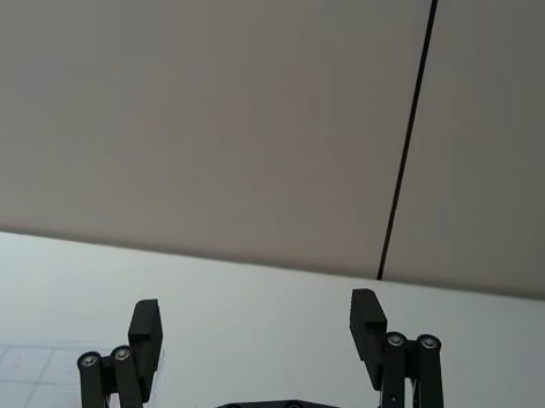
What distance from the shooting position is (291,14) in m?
0.334

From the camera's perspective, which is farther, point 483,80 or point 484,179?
point 484,179

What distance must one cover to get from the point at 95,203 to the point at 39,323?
0.132 meters

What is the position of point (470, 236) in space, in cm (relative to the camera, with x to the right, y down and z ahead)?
(17.3, 2.9, 41.0)

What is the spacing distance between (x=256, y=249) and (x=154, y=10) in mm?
239

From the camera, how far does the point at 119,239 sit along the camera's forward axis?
0.481 metres

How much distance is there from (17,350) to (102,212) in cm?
15.7

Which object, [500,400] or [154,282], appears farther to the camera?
[154,282]

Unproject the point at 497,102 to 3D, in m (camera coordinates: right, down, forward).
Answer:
(0.166, -0.076, 0.345)

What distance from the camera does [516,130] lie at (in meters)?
0.354

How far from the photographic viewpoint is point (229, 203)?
434 millimetres

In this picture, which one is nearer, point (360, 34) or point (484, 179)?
point (360, 34)

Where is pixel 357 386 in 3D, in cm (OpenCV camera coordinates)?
(6.4, 14.0, 35.5)

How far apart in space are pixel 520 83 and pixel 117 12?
0.311m

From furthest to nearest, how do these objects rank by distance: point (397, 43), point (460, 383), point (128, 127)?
point (128, 127) → point (460, 383) → point (397, 43)

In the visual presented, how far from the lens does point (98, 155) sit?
1.407 feet

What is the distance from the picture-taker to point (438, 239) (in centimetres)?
41.7

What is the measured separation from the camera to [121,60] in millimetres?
374

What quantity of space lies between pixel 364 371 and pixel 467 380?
7.8 cm

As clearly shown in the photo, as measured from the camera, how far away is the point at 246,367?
0.363 meters

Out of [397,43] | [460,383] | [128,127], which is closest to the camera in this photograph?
[397,43]

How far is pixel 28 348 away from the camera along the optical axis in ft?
1.187

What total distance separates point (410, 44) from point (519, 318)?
0.257 meters
